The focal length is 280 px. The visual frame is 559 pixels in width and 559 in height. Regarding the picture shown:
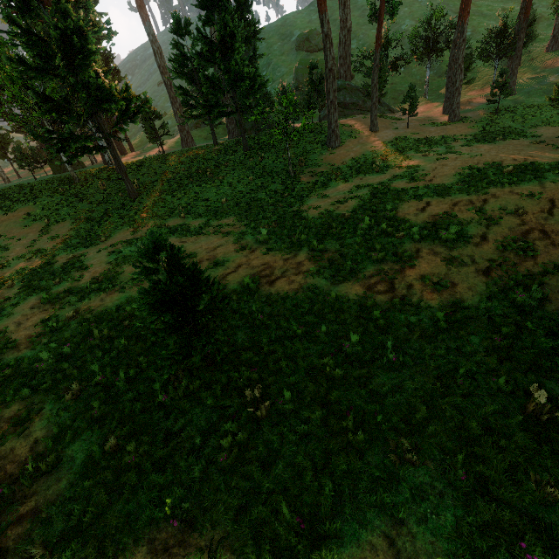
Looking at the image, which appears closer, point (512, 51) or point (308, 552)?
point (308, 552)

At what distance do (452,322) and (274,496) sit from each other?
18.1ft

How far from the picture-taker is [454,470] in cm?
414

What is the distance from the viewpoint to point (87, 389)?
7152 millimetres

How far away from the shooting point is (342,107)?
36.0m

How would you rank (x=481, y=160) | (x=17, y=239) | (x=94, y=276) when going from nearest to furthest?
(x=94, y=276) < (x=481, y=160) < (x=17, y=239)

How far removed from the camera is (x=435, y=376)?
224 inches

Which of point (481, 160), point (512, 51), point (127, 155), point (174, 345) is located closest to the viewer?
point (174, 345)

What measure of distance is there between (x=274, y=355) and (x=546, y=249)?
9376mm

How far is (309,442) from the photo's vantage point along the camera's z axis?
16.4 ft

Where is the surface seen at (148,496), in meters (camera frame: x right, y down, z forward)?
(-2.18, 3.62, 4.66)

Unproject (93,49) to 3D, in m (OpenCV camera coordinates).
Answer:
(-10.41, -12.90, 15.67)

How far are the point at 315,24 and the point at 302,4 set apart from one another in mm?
13760

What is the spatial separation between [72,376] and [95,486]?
12.2 feet

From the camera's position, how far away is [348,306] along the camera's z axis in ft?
26.3

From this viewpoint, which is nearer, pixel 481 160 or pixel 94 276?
pixel 94 276

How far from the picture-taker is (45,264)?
15.7m

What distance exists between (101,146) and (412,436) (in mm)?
25389

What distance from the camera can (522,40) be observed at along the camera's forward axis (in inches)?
1073

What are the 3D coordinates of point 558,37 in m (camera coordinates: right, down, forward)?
(34.76, -30.19, 34.81)

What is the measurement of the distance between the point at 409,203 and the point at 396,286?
6.43 metres

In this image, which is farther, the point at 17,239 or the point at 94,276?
the point at 17,239

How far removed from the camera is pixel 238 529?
4086mm
